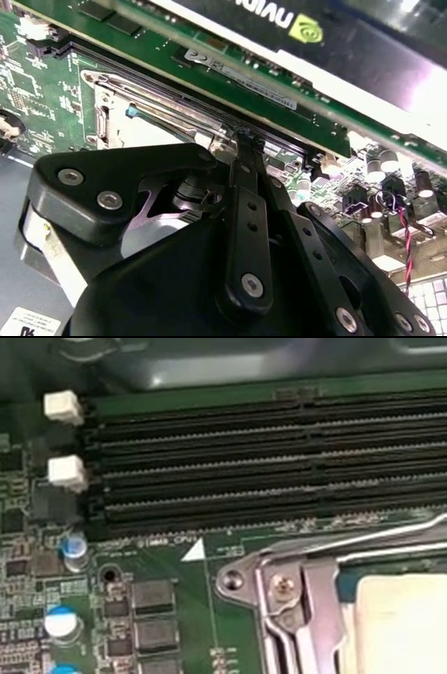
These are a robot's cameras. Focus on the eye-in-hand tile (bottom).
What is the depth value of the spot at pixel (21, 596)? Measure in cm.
18.1 cm
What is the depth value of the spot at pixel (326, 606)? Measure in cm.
17.7 cm
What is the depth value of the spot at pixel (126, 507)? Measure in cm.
19.1 cm
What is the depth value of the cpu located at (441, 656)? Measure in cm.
17.1 cm
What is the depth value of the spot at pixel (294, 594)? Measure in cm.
17.9 cm
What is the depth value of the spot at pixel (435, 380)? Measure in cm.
21.6 cm
